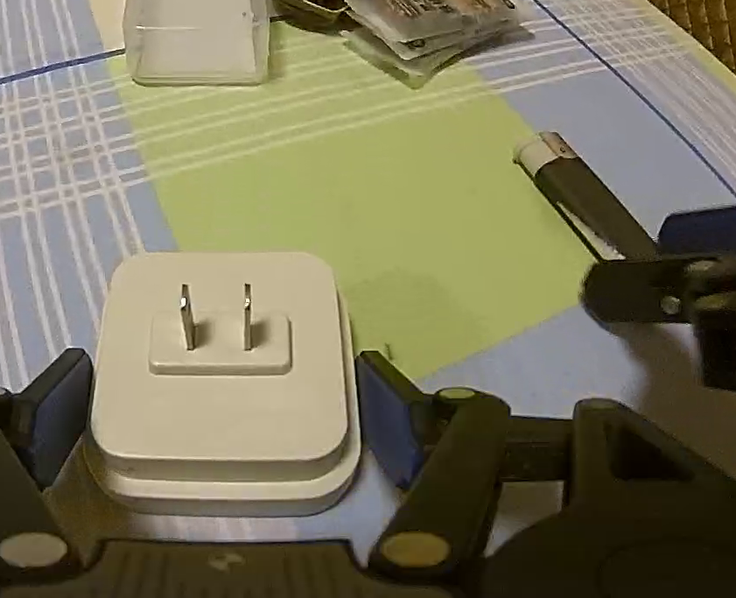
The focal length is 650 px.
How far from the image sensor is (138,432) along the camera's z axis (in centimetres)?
12.3

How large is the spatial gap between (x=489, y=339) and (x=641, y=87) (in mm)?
176

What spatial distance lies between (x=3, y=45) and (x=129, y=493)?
0.698 ft

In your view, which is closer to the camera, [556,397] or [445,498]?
[445,498]

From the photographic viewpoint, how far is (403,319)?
193 millimetres

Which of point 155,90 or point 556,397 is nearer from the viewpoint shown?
point 556,397

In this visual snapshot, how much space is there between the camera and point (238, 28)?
248mm

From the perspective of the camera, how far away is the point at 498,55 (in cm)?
28.1

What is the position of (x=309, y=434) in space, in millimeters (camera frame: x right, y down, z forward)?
(-11, 28, 130)

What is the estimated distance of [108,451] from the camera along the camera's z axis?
0.119 meters

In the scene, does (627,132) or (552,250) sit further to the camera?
(627,132)

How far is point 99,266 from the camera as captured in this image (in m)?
0.184

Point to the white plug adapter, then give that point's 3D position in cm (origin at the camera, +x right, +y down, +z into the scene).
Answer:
(222, 368), at (-2.9, 1.4, 13.1)

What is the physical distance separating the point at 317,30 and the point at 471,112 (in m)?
0.079

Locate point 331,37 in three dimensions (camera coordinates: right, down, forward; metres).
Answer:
(-0.013, -0.113, 0.269)

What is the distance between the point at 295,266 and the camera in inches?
6.02

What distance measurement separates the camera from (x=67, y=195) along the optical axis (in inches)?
7.74

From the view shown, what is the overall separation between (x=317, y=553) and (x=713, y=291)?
12.0cm
